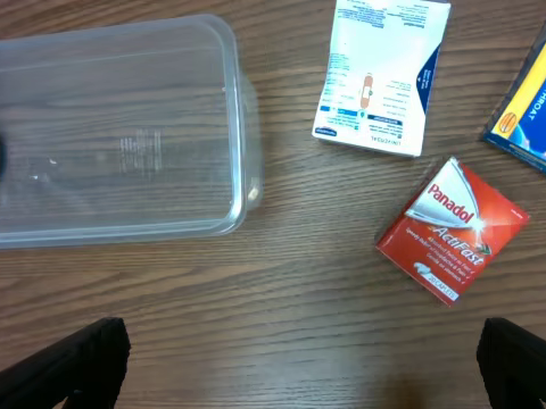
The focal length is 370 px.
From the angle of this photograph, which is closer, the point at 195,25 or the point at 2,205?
the point at 195,25

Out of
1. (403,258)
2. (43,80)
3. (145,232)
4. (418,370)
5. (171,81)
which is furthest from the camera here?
(43,80)

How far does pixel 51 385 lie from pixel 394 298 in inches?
10.65

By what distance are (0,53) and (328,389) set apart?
35.0 cm

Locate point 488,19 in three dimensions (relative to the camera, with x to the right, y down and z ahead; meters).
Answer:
(0.169, -0.145, 0.275)

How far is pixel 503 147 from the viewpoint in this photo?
26.3 centimetres

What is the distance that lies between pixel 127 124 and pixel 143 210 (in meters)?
0.079

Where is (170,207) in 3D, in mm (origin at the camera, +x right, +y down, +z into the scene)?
(-91, 3, 336)

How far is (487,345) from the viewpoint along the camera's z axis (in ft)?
0.285

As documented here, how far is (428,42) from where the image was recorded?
25.1 centimetres

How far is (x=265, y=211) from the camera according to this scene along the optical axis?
1.045 feet

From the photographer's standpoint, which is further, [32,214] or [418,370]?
[32,214]

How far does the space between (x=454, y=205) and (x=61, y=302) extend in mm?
360

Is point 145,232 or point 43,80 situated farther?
point 43,80

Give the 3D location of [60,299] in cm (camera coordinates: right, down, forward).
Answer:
(-20.1, 9.0, 36.4)

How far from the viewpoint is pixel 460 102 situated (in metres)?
0.282

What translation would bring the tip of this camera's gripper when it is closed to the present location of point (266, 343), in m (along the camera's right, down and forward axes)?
(-0.011, 0.087, 0.228)

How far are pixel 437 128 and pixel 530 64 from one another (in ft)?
0.248

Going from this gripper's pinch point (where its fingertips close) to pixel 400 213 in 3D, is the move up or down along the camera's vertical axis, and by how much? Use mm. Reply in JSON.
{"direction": "up", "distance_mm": 28}

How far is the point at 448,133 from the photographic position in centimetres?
28.4

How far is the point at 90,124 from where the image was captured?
349 millimetres

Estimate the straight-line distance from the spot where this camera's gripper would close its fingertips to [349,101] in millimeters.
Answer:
205

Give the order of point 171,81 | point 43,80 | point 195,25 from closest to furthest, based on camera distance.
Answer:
point 195,25 → point 171,81 → point 43,80

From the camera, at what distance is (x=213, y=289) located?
0.331m

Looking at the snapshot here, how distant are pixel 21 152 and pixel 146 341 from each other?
215 mm

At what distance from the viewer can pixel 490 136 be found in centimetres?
26.0

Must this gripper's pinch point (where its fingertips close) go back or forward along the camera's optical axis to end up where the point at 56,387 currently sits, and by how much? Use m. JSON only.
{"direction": "back", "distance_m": 0.022}
